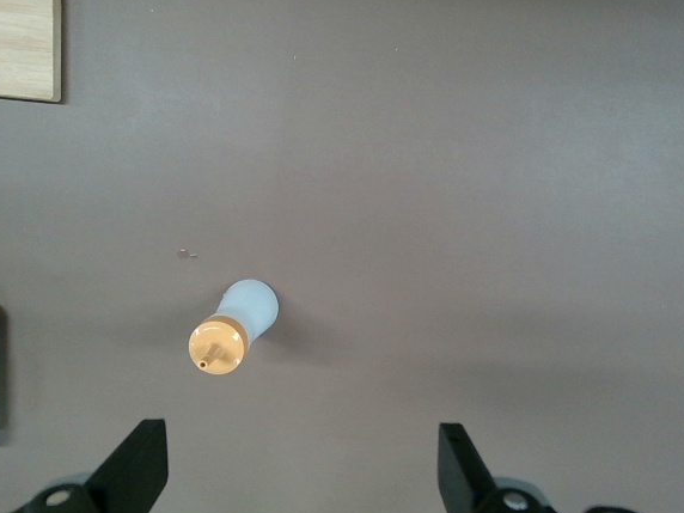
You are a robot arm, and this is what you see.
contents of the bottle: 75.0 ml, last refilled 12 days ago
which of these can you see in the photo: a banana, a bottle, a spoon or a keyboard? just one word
bottle

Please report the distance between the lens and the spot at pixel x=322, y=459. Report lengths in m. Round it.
0.62 m.

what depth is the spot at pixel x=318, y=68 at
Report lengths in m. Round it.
0.55 m.

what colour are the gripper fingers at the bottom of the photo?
black

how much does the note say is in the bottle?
75.0 ml

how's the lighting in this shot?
it's soft and a bit dim, with faint shadows on the surface.

